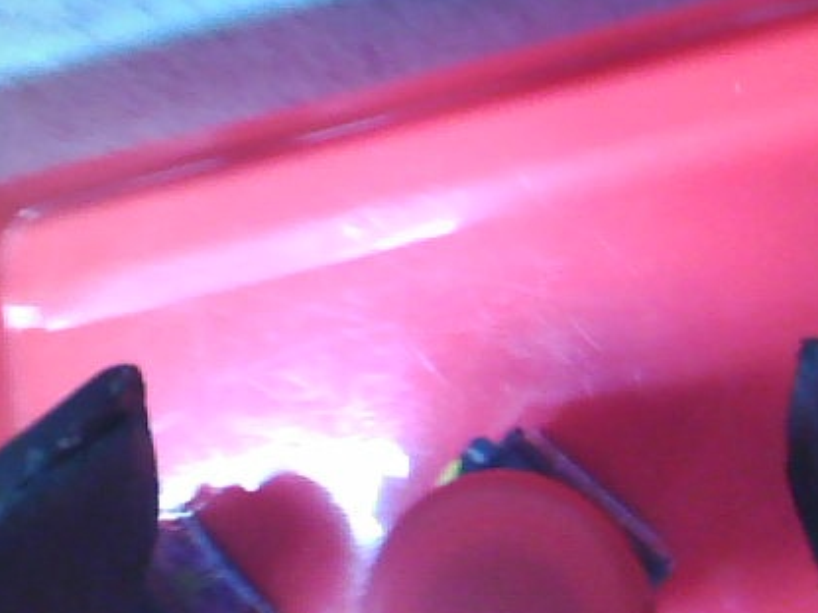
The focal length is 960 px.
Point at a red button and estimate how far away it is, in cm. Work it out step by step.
Pixel: (508, 570)
Opposite edges: (376, 563), (642, 563)
Span in the image = 642 - 376 = 266 px
Physical span ≈ 3.1 cm
Depth = focal length × physical span / span in the image = 960 × 3.1 / 266 = 11.2 cm
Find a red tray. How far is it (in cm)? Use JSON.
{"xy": [626, 226], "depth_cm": 20.1}
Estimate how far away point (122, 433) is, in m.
0.10
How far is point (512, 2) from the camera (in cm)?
14.2
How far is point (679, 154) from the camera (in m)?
0.20
